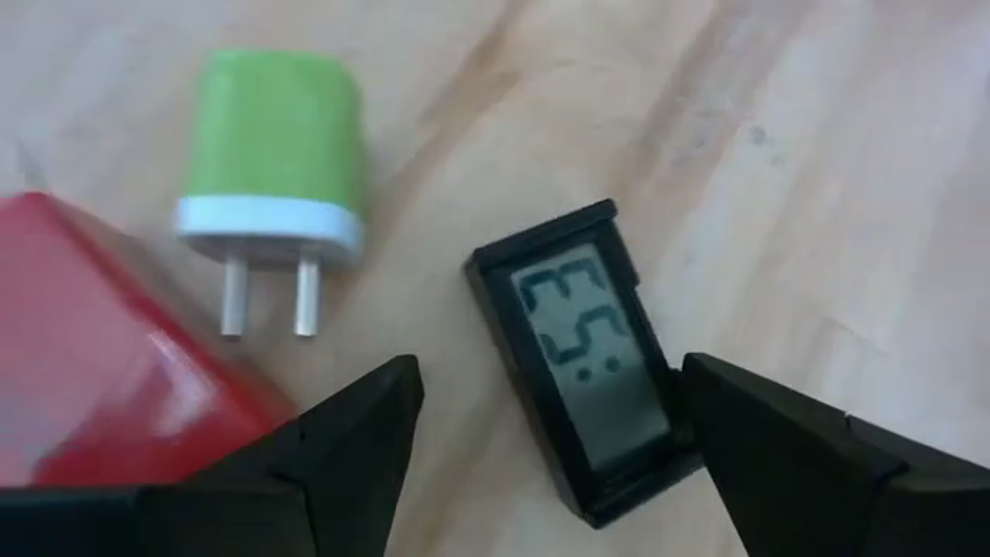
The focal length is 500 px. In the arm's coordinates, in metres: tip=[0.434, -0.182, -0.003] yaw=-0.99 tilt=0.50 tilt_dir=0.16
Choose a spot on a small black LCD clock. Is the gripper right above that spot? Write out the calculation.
Small black LCD clock: pixel (588, 372)
Spot straight below the gripper: (545, 371)
Error right in the image ≈ 0.007 m
Error up in the image ≈ 0.000 m
Image right, in the arm's axes = (cos(yaw), sin(yaw)) = (cos(-0.99), sin(-0.99)) = (0.549, -0.836)
Image up, in the arm's axes = (-sin(yaw), cos(yaw)) = (0.836, 0.549)
Move = error right × image right + error up × image up = 0.007 × (0.549, -0.836) + 0.000 × (0.836, 0.549) = (0.004, -0.006) m
Goal = tip + move = (0.434, -0.182) + (0.004, -0.006) = (0.438, -0.188) m
Length of the move = √(0.004² + (-0.006)²) = 0.007 m
Lined up (within 0.02 m)? 0.007 < 0.02, so yes
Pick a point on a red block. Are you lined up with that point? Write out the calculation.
Red block: pixel (107, 386)
Spot straight below the gripper: (545, 371)
Error right in the image ≈ -0.073 m
Error up in the image ≈ 0.000 m
Image right, in the arm's axes = (cos(yaw), sin(yaw)) = (cos(-0.99), sin(-0.99)) = (0.549, -0.836)
Image up, in the arm's axes = (-sin(yaw), cos(yaw)) = (0.836, 0.549)
Move = error right × image right + error up × image up = -0.073 × (0.549, -0.836) + 0.000 × (0.836, 0.549) = (-0.040, 0.061) m
Goal = tip + move = (0.434, -0.182) + (-0.040, 0.061) = (0.394, -0.121) m
Length of the move = √((-0.040)² + 0.061²) = 0.073 m
Lined up (within 0.02 m)? 0.073 ≥ 0.02, so no
